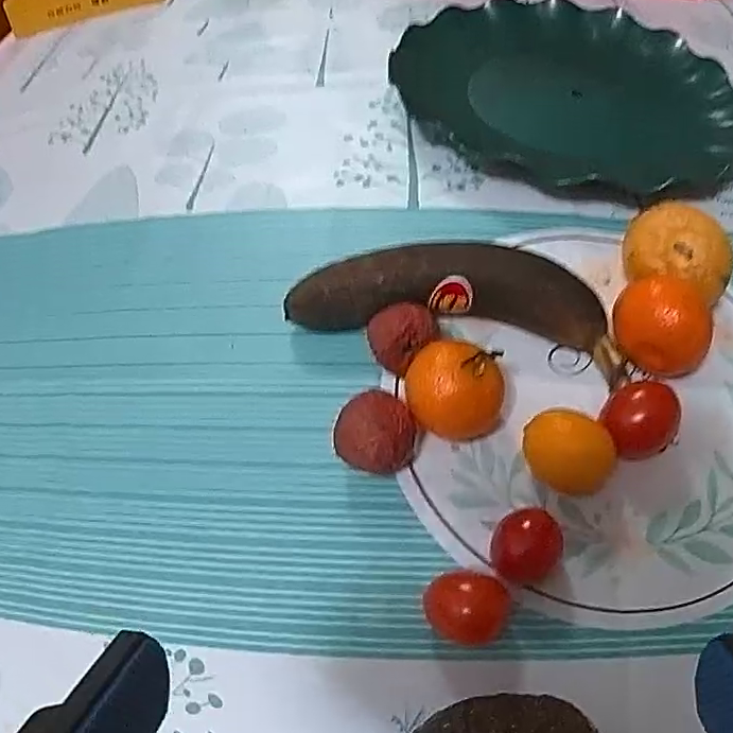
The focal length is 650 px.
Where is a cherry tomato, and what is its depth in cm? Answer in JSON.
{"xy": [525, 550], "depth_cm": 22.7}
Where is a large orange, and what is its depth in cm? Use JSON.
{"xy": [455, 382], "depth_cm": 24.2}
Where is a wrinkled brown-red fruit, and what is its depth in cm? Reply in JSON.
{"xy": [372, 430], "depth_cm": 23.9}
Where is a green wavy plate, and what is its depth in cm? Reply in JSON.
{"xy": [566, 94], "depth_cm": 37.5}
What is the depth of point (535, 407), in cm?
27.6
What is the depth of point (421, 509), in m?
0.256
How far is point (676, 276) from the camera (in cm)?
26.6
